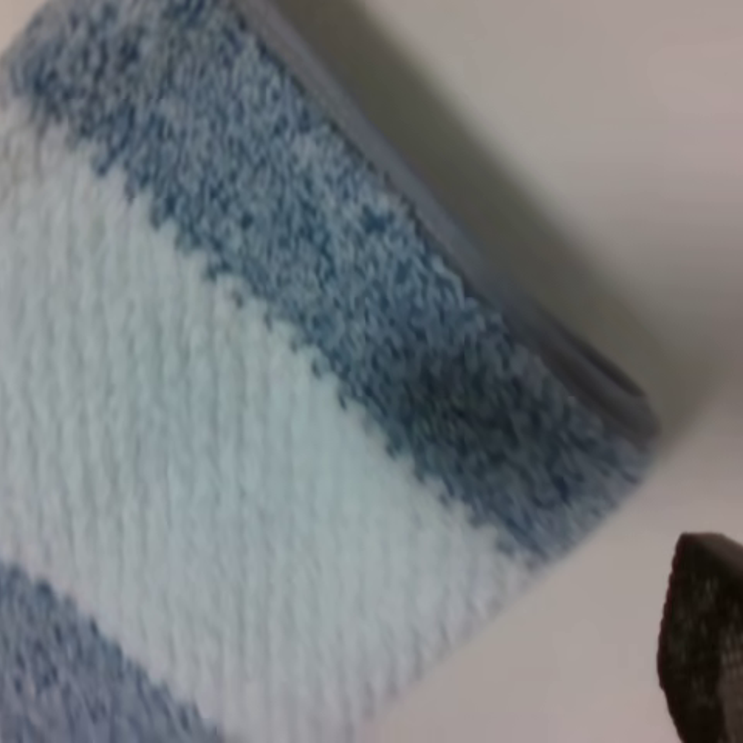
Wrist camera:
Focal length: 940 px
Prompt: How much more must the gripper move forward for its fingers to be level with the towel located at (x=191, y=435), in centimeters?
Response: For the fingertips to be even with the towel, the arm must advance 10.3 cm.

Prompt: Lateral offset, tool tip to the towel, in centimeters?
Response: To be in line with the towel, the fingertips should slide 1.8 cm to the left.

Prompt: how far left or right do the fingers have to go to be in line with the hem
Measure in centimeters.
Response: To line the gripper up with the hem, it needs to move 3.7 cm to the right.

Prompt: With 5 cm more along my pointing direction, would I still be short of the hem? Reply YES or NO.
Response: YES.

